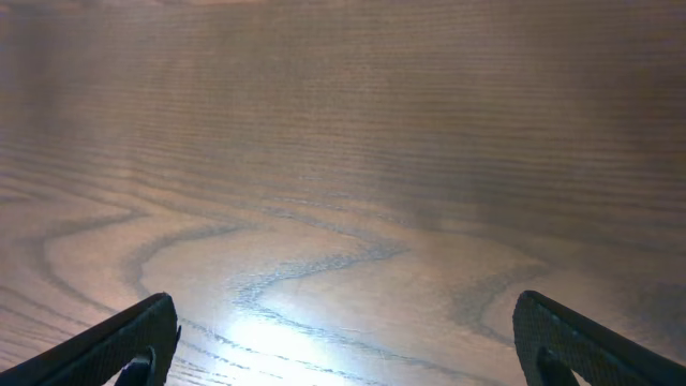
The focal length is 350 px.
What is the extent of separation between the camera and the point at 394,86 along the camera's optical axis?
0.24 meters

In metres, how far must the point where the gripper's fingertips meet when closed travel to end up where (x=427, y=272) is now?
0.13

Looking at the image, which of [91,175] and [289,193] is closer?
[289,193]

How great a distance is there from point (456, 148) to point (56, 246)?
0.31m

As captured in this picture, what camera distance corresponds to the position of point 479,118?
22.2 cm

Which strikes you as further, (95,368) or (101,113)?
(101,113)

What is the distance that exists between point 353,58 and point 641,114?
0.18 metres

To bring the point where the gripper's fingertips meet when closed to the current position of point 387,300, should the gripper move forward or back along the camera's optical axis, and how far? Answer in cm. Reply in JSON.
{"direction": "forward", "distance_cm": 11.9}

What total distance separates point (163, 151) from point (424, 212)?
0.20 m

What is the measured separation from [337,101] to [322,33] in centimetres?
5.7

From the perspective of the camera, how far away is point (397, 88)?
238 mm

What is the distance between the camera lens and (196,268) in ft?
0.80

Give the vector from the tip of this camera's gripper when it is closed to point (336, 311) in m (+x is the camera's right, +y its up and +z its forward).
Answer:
(-0.002, -0.041, 0.124)

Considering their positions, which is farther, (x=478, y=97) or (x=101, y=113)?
(x=101, y=113)

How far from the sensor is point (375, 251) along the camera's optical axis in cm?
22.1

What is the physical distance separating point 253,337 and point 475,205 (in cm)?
16.5

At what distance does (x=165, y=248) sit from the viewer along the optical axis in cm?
25.3

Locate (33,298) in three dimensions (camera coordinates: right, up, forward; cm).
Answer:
(-24.0, -8.4, 27.0)

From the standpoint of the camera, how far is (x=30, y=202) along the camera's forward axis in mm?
289

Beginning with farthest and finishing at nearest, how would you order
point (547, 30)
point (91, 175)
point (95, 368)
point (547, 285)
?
1. point (91, 175)
2. point (547, 30)
3. point (547, 285)
4. point (95, 368)

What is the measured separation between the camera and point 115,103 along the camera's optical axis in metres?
0.29

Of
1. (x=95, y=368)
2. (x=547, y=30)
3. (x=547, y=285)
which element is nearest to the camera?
(x=95, y=368)

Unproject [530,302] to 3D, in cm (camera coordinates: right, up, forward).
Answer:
(4.9, -2.8, 8.8)

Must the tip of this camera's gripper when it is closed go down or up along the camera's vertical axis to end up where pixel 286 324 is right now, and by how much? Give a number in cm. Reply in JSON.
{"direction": "down", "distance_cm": 5.1}

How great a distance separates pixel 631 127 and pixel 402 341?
0.18m

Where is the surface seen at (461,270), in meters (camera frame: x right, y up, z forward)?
(0.073, -0.047, 0.208)

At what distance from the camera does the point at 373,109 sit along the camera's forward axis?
239 mm
